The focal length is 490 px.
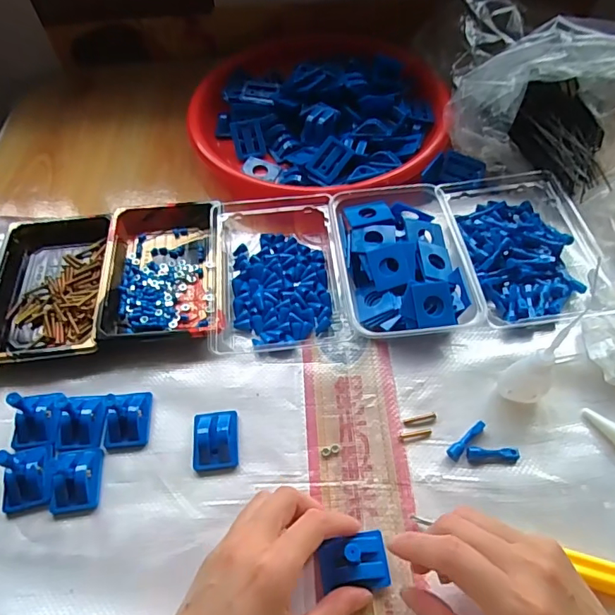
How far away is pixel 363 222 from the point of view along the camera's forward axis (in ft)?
1.549

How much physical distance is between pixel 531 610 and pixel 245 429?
0.740 ft

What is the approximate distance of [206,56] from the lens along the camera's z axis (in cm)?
72.3

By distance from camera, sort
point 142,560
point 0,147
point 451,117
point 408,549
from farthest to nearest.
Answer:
point 0,147, point 451,117, point 142,560, point 408,549

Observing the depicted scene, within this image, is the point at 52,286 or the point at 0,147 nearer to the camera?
the point at 52,286

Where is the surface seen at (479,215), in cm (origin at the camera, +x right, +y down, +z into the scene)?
(17.2, -9.2, 49.2)

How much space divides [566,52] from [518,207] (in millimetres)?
152

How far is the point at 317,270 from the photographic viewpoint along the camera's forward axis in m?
0.470

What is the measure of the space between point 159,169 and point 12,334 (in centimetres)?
24.8

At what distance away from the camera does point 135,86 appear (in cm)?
66.8

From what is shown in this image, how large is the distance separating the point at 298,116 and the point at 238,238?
0.174 m

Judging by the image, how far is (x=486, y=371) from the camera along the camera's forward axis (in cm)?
40.8

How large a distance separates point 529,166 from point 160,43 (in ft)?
1.721

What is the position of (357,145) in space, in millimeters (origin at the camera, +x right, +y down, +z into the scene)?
(54, -175, 530)

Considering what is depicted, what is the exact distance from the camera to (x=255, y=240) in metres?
0.503

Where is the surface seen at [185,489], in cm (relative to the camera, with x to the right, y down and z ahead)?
(-9.0, 13.5, 36.4)

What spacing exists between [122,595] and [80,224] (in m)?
0.355

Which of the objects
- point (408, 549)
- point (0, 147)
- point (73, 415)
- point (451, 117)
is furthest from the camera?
point (0, 147)

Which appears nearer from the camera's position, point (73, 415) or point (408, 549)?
point (408, 549)

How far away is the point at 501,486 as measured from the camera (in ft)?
1.162

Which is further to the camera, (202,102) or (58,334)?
(202,102)

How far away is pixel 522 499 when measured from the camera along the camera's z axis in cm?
34.8

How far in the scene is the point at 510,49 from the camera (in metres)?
0.513
